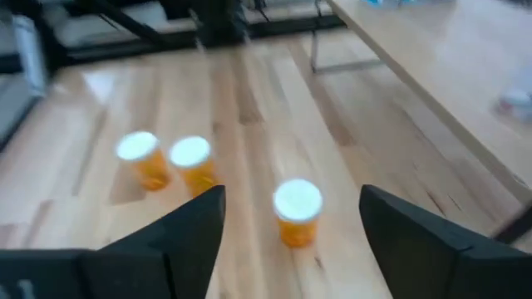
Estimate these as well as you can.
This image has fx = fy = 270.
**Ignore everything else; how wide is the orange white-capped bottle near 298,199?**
Roughly 1.6 in.

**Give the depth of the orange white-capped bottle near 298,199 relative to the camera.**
Roughly 9.9 in.

